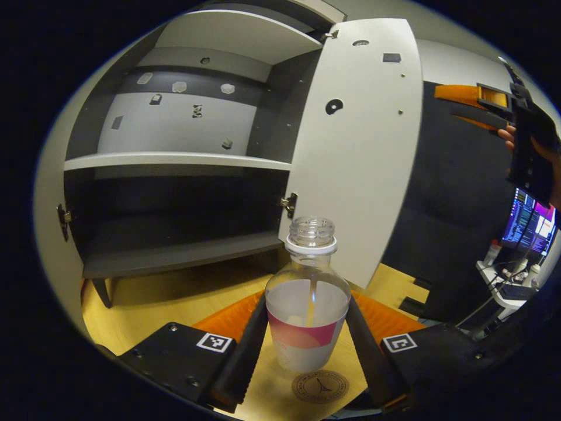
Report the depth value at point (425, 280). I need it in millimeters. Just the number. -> 422
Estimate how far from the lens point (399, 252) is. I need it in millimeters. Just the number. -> 860
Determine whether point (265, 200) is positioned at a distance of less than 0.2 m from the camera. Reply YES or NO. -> NO
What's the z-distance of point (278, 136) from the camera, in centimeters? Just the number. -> 44.5
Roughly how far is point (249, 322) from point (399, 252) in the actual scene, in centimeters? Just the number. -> 103.8
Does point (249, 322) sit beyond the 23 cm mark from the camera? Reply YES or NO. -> NO
